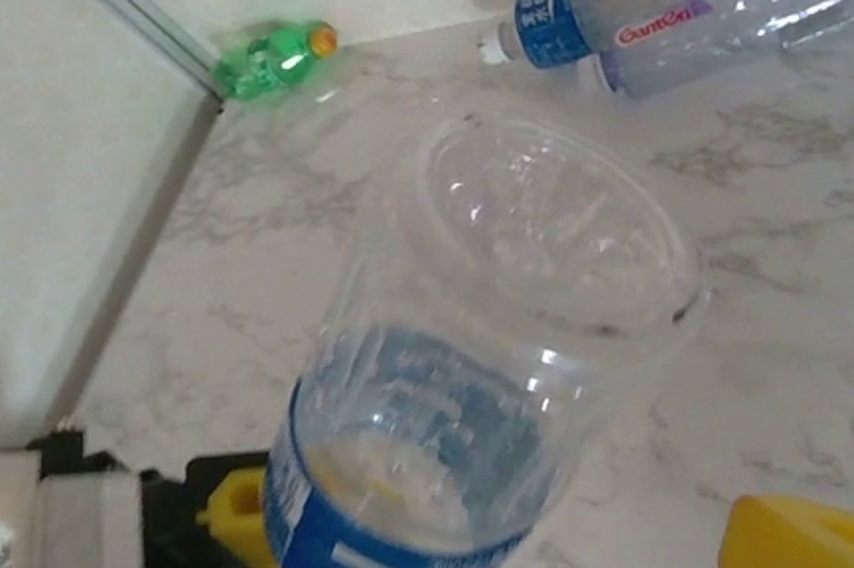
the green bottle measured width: 6.0 cm.
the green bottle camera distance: 84.4 cm.
